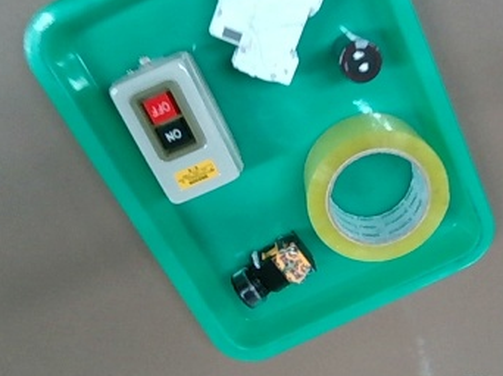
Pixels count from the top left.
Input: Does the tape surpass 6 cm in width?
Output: yes
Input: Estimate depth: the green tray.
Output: 40.7 cm
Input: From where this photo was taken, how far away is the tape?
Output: 45.9 cm
